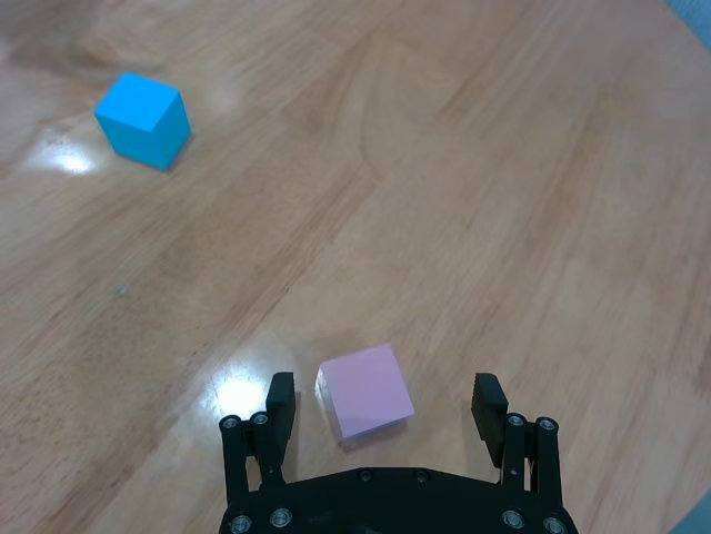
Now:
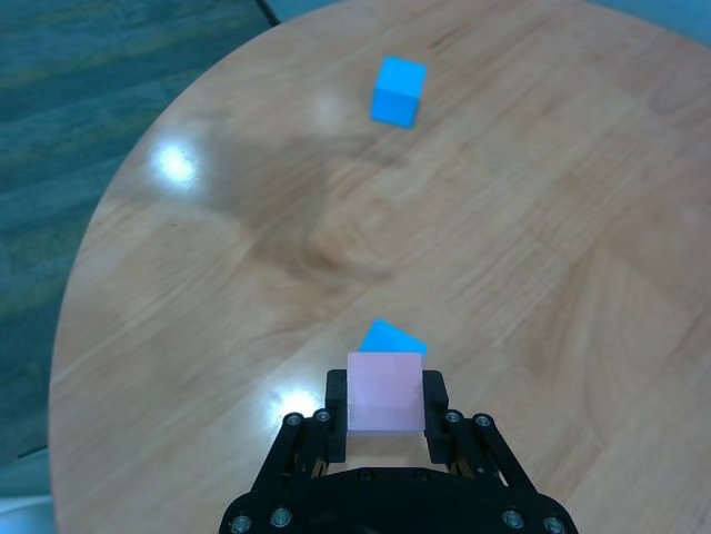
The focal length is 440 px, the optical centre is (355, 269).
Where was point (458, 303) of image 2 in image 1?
[234, 84]
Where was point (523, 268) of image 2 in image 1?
[301, 53]
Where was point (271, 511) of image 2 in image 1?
on the gripper
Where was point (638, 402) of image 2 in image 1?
[412, 145]
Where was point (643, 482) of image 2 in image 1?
[417, 203]
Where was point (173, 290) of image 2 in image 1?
out of view
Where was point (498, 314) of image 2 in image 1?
[275, 90]
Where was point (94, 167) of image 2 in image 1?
out of view
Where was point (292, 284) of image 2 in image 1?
[57, 81]
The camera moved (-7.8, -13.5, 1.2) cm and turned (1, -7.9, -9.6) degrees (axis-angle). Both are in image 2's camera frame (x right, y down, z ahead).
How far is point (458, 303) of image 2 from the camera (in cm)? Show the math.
In image 1: (234, 84)
Lens distortion: small
Corrected for the turn = (234, 84) rotated by (-1, 7.9, 9.6) degrees = (328, 85)
Shift in y = 85 - 303 = -218 px
Pixels from centre = 85 - 269 = -184 px
Depth = (focal length × move down - pixels from centre × move ahead) / shift = (440 × (-13.5) - (-184) × 1.2) / (-218) = (-5940 - (-220.8)) / (-218) = -5719.2 / (-218) = 26.2 cm
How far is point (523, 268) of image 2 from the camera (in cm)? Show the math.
In image 1: (301, 53)
Lens distortion: small
Corrected for the turn = (301, 53) rotated by (-1, 7.9, 9.6) degrees = (398, 62)
Shift in y = 62 - 268 = -206 px
Pixels from centre = 62 - 269 = -207 px
Depth = (focal length × move down - pixels from centre × move ahead) / shift = (440 × (-13.5) - (-207) × 1.2) / (-206) = (-5940 - (-248.4)) / (-206) = -5691.6 / (-206) = 27.6 cm
